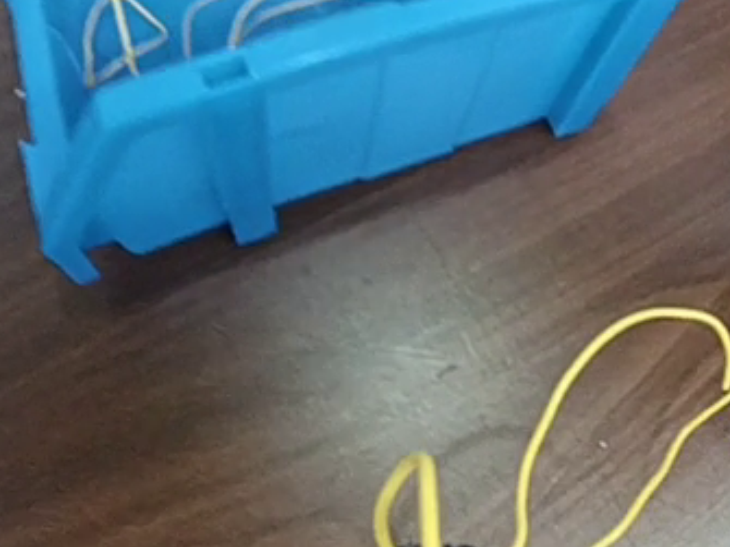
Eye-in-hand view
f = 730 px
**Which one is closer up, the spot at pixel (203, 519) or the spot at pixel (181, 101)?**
spot at pixel (181, 101)

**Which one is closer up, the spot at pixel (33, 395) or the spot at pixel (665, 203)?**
spot at pixel (33, 395)

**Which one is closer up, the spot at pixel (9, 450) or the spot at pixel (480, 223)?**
spot at pixel (9, 450)

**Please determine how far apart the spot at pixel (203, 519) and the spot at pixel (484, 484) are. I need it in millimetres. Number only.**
100

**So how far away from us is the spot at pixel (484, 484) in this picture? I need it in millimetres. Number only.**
254

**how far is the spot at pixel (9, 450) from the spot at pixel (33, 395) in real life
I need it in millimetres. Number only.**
22

